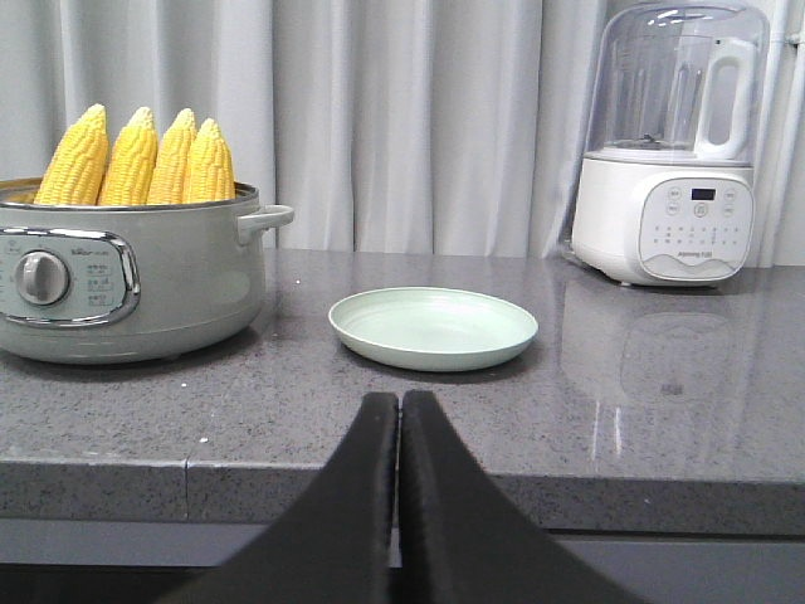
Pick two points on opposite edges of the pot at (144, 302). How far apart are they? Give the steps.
Actual size ≈ 12.1 cm
Opposite edges: (143, 359), (146, 207)
Size in the image = √((146 - 143)² + (359 - 207)²) = 152 px
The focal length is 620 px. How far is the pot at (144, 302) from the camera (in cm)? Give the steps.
Depth = focal length · actual size / size in the image = 620 · 12.1 / 152 = 49.4 cm
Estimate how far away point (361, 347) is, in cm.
52.8
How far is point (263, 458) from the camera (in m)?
0.392
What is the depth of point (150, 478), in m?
0.383
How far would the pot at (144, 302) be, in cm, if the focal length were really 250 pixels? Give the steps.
Depth = focal length · actual size / size in the image = 250 · 12.1 / 152 = 19.9 cm
